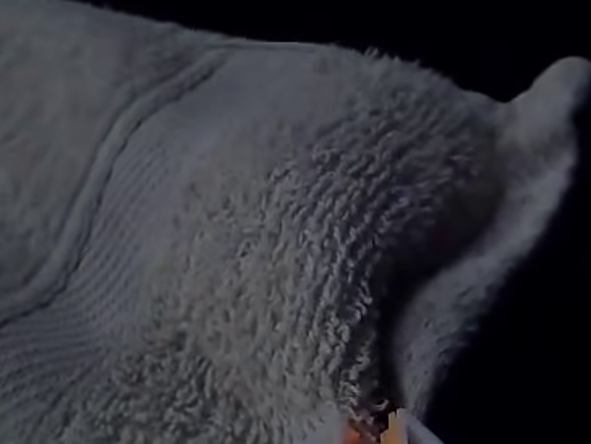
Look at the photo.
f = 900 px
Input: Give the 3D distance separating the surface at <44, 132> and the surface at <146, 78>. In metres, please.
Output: approx 0.03 m
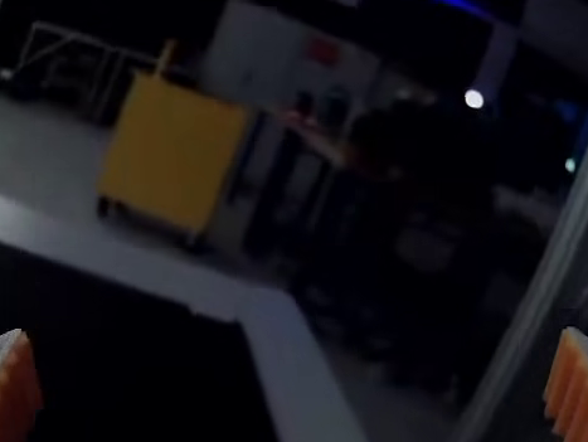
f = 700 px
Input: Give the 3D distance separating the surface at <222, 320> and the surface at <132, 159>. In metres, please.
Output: approx 2.41 m
